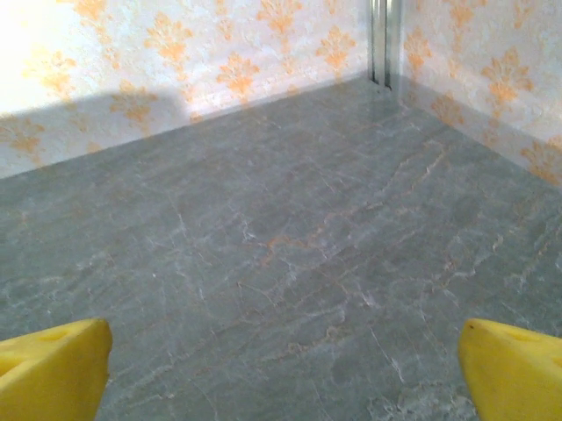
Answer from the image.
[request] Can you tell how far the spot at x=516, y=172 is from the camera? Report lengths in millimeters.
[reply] 267
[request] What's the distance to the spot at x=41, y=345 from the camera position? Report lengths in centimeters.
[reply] 7.5
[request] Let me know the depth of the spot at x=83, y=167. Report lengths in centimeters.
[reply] 40.1
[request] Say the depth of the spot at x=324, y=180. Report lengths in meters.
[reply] 0.301
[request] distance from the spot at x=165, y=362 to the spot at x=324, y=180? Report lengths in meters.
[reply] 0.186
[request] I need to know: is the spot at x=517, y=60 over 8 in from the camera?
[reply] Yes
